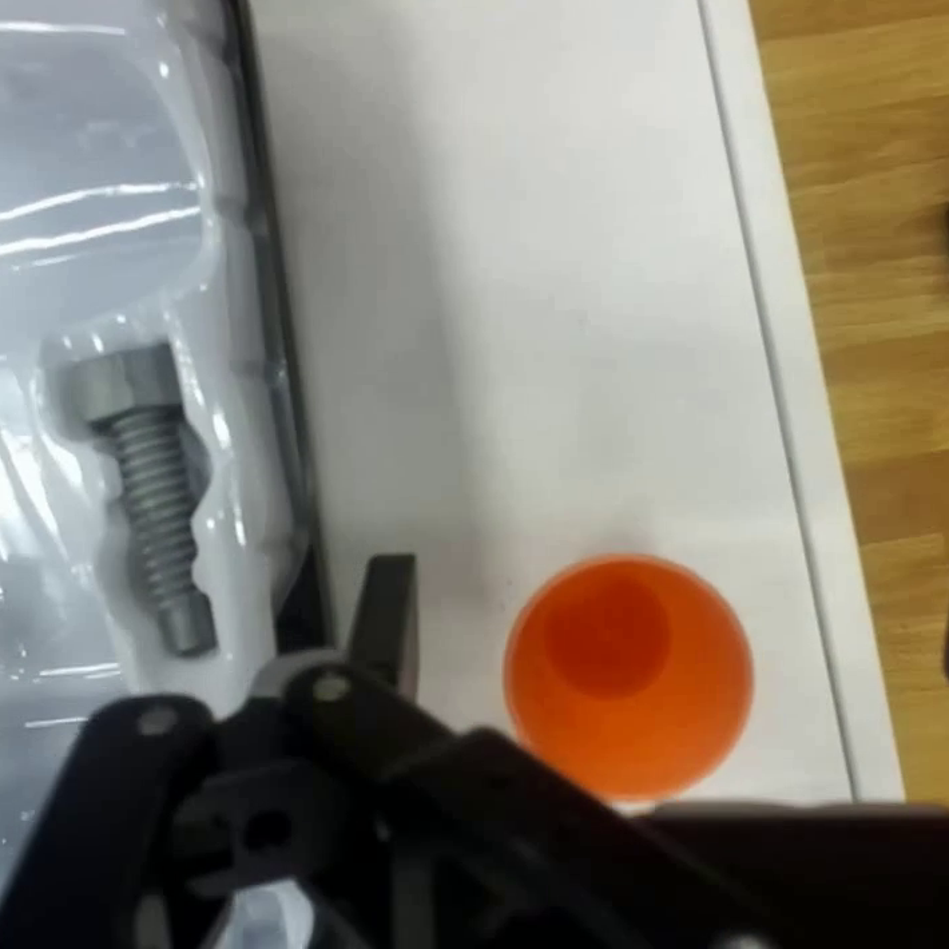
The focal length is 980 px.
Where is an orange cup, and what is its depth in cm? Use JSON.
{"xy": [627, 656], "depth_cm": 20.5}
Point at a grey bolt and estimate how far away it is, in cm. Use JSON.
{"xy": [127, 402], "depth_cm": 16.8}
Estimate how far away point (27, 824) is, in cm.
21.0
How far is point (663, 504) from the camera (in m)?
0.223
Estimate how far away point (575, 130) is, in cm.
22.3
